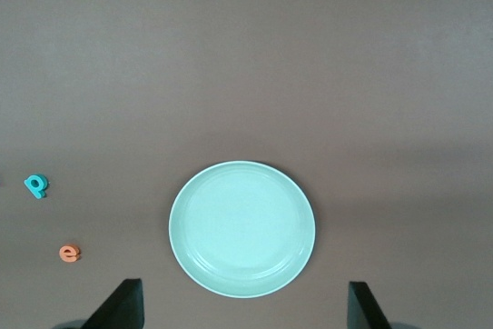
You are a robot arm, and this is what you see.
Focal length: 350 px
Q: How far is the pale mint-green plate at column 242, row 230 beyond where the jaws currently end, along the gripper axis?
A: approximately 32.6 centimetres
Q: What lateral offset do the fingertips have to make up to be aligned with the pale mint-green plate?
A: left: 2.7 centimetres
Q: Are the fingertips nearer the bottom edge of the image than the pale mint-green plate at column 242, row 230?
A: yes
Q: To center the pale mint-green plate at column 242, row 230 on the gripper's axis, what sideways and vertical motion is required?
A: left: 2.7 centimetres / down: 7.6 centimetres
